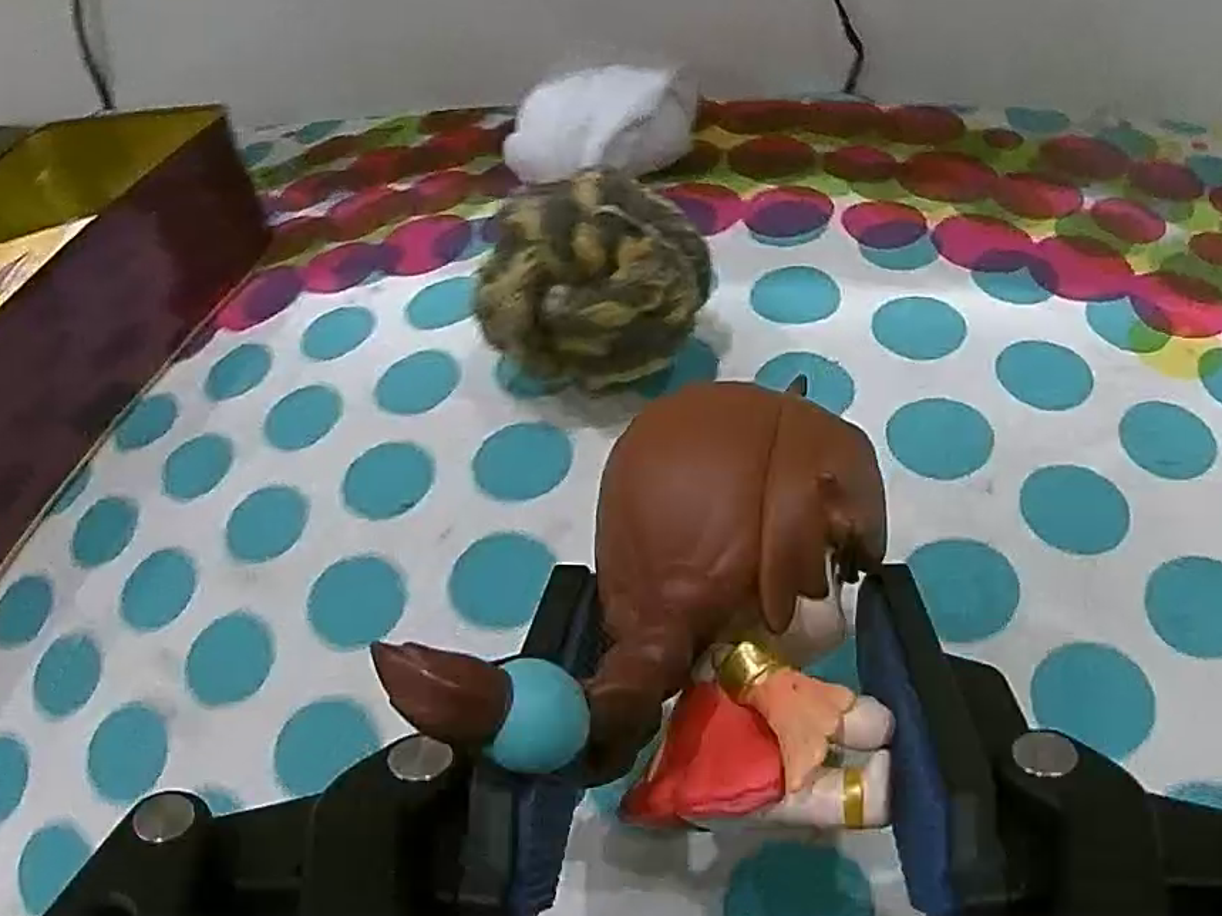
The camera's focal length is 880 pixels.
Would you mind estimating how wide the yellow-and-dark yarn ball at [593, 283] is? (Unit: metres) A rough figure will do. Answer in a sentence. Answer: From the image, the width of the yellow-and-dark yarn ball at [593, 283] is estimated at 0.05 metres.
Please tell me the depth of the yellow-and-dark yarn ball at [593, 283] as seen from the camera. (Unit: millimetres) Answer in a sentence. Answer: The yellow-and-dark yarn ball at [593, 283] is at a depth of 183 millimetres.
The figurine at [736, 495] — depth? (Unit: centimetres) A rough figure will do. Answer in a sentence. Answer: The figurine at [736, 495] lies at roughly 11 centimetres from the camera.
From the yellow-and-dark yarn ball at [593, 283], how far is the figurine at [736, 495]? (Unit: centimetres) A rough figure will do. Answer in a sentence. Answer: Between the yellow-and-dark yarn ball at [593, 283] and the figurine at [736, 495], the distance is 9 centimetres.
